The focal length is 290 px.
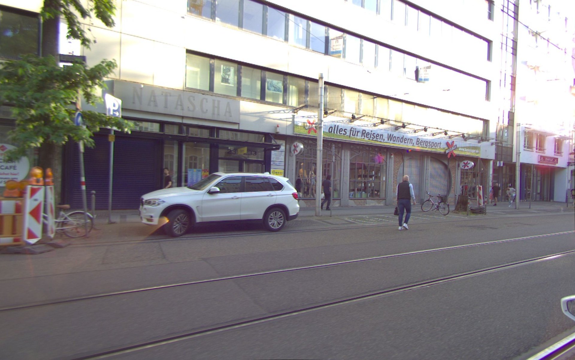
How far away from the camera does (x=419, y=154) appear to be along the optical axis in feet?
69.8

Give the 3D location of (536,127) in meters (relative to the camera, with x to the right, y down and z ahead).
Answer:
(24.15, -5.14, 28.83)

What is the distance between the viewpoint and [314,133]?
1569cm

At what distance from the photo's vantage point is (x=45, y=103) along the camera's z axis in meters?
6.05

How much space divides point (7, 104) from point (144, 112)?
4499 mm

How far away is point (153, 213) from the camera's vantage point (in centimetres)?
755

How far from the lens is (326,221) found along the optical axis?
10.8m

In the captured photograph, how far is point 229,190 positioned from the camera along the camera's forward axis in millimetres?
8526

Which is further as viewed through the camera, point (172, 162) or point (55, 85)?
point (172, 162)

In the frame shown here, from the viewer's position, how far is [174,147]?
12923mm

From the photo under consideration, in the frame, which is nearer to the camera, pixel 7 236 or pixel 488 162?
pixel 7 236

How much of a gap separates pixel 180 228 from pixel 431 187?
19.4m

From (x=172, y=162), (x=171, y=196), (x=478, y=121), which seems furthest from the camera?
(x=478, y=121)

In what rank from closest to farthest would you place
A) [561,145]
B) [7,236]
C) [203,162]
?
[7,236] → [203,162] → [561,145]

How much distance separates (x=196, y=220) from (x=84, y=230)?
2.66 meters

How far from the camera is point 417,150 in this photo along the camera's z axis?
20817 mm

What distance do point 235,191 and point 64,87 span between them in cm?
457

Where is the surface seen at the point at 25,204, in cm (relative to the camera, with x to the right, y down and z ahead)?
(-521, 42, 581)

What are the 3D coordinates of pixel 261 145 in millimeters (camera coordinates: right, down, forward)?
(-1350, -1723, 14208)

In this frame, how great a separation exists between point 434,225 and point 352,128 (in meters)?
8.06

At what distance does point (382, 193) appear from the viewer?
19.4m

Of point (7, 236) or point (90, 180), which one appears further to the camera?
point (90, 180)

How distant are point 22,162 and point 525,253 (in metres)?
15.1
